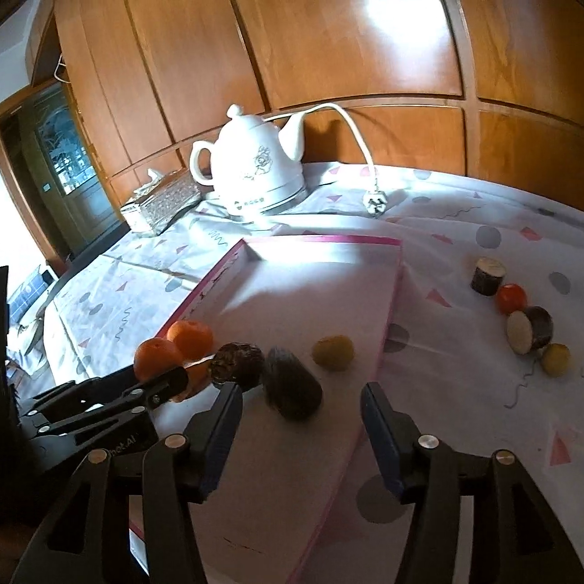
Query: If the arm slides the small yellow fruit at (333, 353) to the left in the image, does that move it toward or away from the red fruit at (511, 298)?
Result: away from
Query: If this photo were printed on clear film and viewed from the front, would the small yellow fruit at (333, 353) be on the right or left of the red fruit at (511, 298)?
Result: left
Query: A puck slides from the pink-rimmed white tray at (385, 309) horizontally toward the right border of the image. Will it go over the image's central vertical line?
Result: no
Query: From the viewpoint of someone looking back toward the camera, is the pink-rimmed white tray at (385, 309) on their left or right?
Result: left
